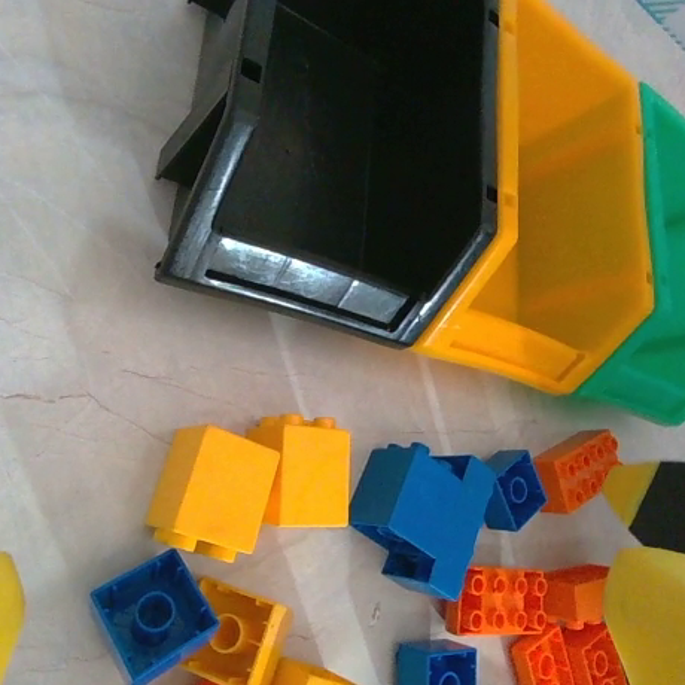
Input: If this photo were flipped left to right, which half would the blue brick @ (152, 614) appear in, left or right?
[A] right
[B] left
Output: [A]
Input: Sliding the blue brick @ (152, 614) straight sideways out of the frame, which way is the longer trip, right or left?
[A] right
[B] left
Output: [A]
